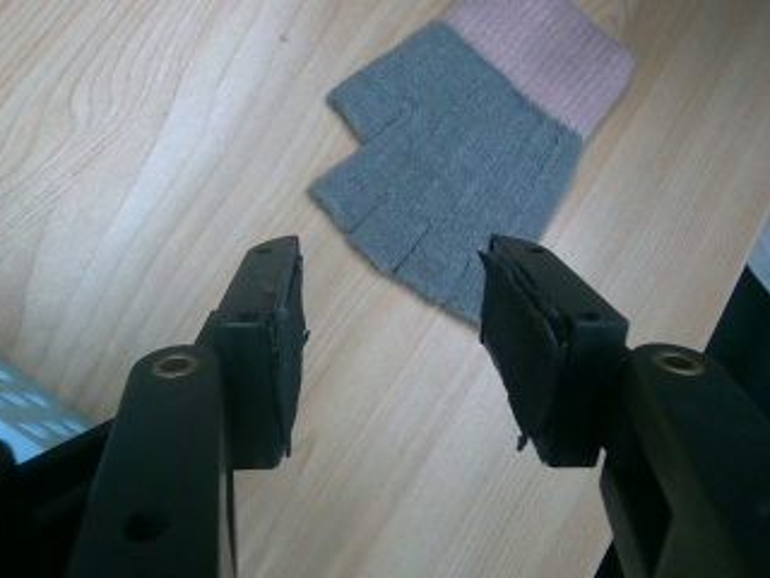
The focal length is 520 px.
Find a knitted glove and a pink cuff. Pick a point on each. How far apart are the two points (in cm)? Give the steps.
Knitted glove: pixel (472, 111), depth ~ 23.4 cm
Pink cuff: pixel (566, 66), depth ~ 24.9 cm
Difference in the image plane ~ 5.6 cm
Depth difference = 24.9 - 23.4 = 1.5 cm
Distance = sqrt(difference in the image plane**2 + depth difference**2) = sqrt(5.6**2 + 1.5**2) = 5.8 cm
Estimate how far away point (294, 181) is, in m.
0.22
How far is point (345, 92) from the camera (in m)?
0.23
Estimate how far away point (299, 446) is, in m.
0.20
